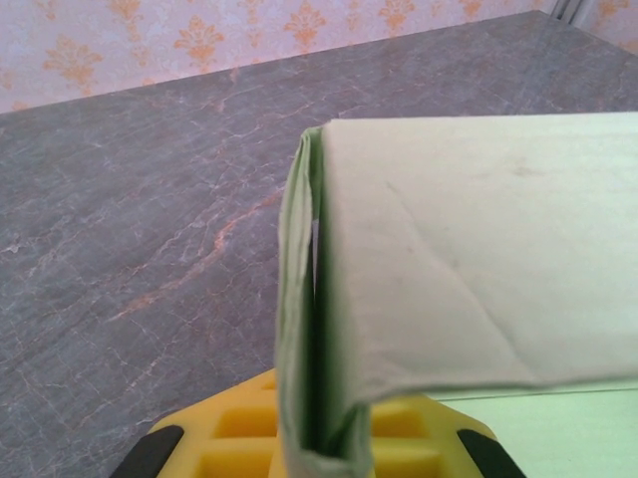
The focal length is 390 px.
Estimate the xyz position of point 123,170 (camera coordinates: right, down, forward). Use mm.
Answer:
(-184, -67, 375)

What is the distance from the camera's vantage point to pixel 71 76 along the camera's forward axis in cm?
44.4

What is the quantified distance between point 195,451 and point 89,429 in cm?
21.5

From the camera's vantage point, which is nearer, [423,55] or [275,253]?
[275,253]

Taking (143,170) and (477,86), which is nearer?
(143,170)

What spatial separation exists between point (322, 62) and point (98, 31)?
268 mm

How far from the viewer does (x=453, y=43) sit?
1.895ft

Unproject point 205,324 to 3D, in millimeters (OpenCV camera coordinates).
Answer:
(-76, 59, 274)

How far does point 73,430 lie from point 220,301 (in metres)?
0.12

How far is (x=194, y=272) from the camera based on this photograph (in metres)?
0.30

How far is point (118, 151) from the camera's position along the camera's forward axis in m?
0.39

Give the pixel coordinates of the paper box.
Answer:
[469, 259]

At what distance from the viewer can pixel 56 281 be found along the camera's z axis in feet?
0.96

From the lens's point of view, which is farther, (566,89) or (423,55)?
(423,55)

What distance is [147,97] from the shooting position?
1.510ft

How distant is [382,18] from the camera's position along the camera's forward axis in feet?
1.83

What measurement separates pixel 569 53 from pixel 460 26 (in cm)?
16.4

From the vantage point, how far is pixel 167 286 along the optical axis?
294 millimetres
